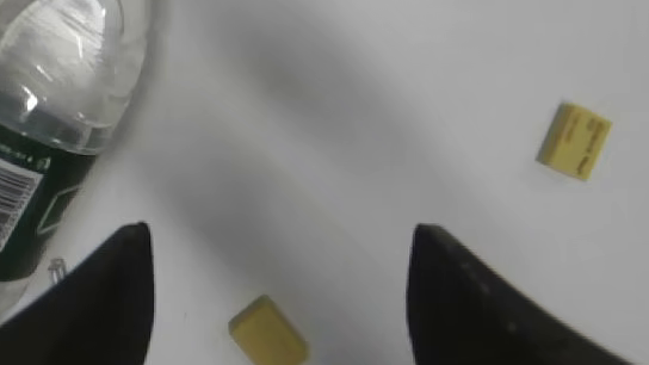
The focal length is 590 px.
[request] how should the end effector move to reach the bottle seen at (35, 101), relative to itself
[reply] left by 0.083 metres; up by 0.002 metres; forward by 0.090 metres
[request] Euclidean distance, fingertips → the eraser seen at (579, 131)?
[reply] 0.210 metres
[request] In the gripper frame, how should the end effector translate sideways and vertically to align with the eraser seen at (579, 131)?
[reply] right by 0.141 metres; down by 0.034 metres
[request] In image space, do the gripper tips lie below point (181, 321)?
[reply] no
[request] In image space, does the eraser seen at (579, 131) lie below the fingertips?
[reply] no
